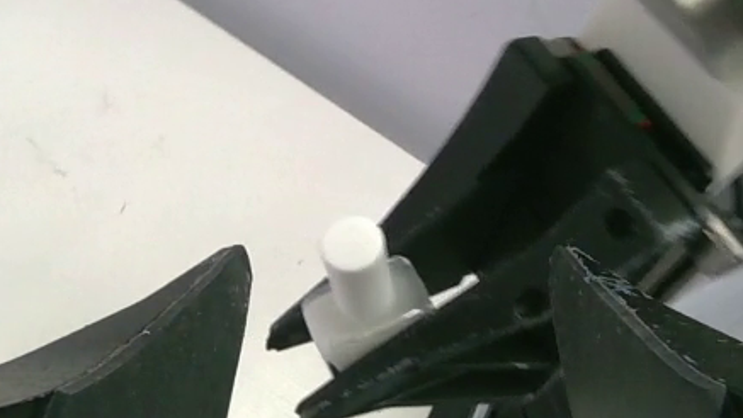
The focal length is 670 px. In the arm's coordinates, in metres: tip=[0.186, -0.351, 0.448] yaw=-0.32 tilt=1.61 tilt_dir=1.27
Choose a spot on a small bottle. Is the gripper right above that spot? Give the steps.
Small bottle: pixel (374, 293)
Where the gripper would land: (324, 371)
Gap right in the picture ≈ 0.005 m
Gap up in the picture ≈ 0.012 m
Picture right, in the arm's axes = (cos(yaw), sin(yaw)) = (cos(-0.32), sin(-0.32)) = (0.949, -0.315)
Picture up, in the arm's axes = (-sin(yaw), cos(yaw)) = (0.315, 0.949)
Move = gap right × picture right + gap up × picture up = 0.005 × (0.949, -0.315) + 0.012 × (0.315, 0.949) = (0.009, 0.010) m
Target = tip + move = (0.186, -0.351) + (0.009, 0.010) = (0.195, -0.341) m
Distance to move = √(0.009² + 0.010²) = 0.013 m
Lined up (within 0.02 m)? 0.013 < 0.02, so yes
